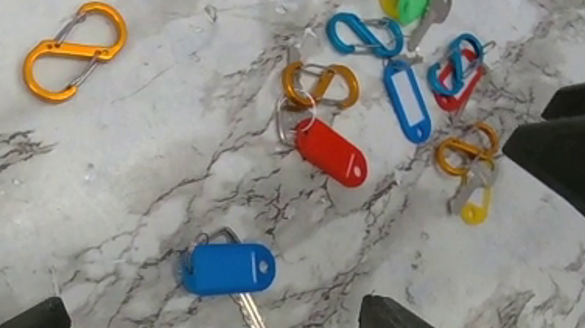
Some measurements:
Before I do anything, I need to know how wide the orange clip @ (56,47) is. A rough figure will do. Reply in plain English.
The width of the orange clip @ (56,47) is 20 mm.
Between the blue clip @ (419,132) and the orange clip @ (56,47), what's closest to the camera? Reply in plain English.
In the depth comparison of the blue clip @ (419,132) and the orange clip @ (56,47), the closer one is the orange clip.
Please tell me the depth of the red-tagged key @ (322,145) as seen from the camera. A rough figure will do. Reply in plain English.
The depth at the red-tagged key @ (322,145) is 304 mm.
